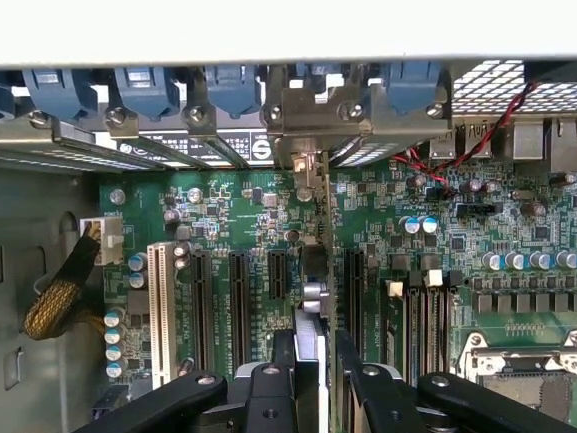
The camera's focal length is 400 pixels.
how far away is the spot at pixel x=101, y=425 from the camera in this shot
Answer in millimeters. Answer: Somewhere near 80 mm.
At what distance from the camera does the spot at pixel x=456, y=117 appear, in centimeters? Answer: It's roughly 17.8 cm from the lens.
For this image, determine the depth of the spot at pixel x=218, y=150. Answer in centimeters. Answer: 13.9 cm.
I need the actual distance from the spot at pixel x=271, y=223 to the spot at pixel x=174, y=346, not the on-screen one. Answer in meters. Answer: That's roughly 0.084 m.
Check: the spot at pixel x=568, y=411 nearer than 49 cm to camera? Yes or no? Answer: Yes
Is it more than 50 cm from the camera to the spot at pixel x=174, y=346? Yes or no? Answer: No
